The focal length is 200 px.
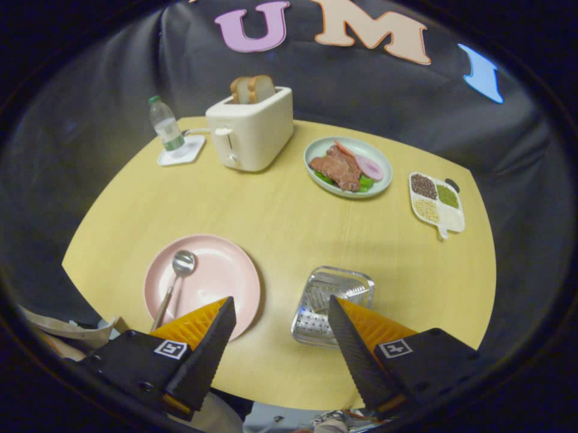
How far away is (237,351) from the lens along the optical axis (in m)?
0.227

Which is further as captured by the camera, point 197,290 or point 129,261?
point 129,261

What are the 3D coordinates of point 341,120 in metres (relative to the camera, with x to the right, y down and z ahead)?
(0.180, -0.380, 0.586)

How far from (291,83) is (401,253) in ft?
2.132

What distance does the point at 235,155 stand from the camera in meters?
0.386

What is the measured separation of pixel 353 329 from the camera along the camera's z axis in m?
0.090

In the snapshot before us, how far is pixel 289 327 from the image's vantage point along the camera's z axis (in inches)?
9.92

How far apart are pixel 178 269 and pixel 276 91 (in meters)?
0.493

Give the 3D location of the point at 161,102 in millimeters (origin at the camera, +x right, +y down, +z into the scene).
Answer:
(-320, -337, 334)

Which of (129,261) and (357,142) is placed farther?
(357,142)

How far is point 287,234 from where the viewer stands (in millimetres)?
345

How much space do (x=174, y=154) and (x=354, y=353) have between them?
60.8cm

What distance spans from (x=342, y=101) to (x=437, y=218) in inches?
19.33

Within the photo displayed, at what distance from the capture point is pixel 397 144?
0.505 metres

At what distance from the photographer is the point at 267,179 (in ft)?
1.385

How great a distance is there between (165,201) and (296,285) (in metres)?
0.360

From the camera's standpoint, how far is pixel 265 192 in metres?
0.401

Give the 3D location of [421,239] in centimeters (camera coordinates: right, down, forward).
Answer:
(26.6, 4.9, 32.9)

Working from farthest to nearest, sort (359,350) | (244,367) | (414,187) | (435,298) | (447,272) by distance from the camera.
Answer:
(414,187) > (447,272) > (435,298) > (244,367) > (359,350)

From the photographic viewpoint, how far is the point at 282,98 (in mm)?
353

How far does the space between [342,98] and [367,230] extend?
49.8 cm

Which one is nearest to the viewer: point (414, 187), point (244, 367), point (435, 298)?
point (244, 367)

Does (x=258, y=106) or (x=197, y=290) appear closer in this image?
(x=197, y=290)
